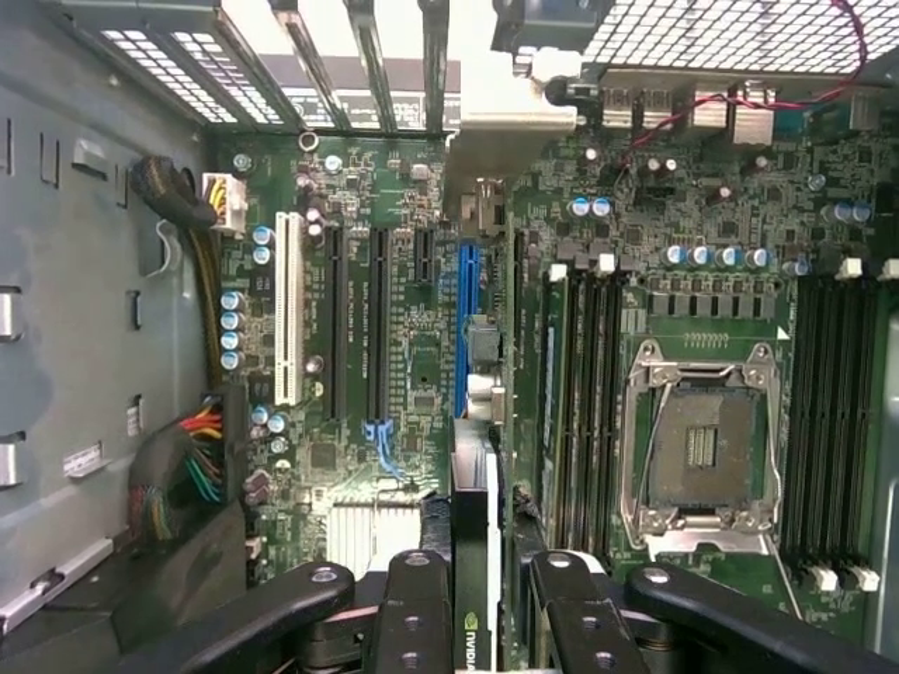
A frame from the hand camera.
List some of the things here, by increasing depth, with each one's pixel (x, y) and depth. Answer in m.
1. multicolored cable bundle: [202, 462], 0.227 m
2. white expansion slot: [288, 249], 0.246 m
3. blue silver capacitor: [261, 254], 0.249 m
4. blue silver capacitor: [261, 235], 0.249 m
5. blue silver capacitor: [232, 301], 0.249 m
6. blue silver capacitor: [229, 320], 0.249 m
7. blue silver capacitor: [231, 340], 0.250 m
8. blue silver capacitor: [580, 207], 0.251 m
9. blue silver capacitor: [600, 207], 0.251 m
10. blue silver capacitor: [231, 360], 0.251 m
11. blue silver capacitor: [673, 256], 0.253 m
12. blue silver capacitor: [260, 414], 0.254 m
13. blue silver capacitor: [836, 212], 0.254 m
14. blue silver capacitor: [277, 424], 0.255 m
15. blue expansion slot: [468, 256], 0.255 m
16. black memory slot: [336, 277], 0.255 m
17. blue silver capacitor: [863, 212], 0.255 m
18. black memory slot: [378, 298], 0.259 m
19. green computer motherboard: [693, 330], 0.264 m

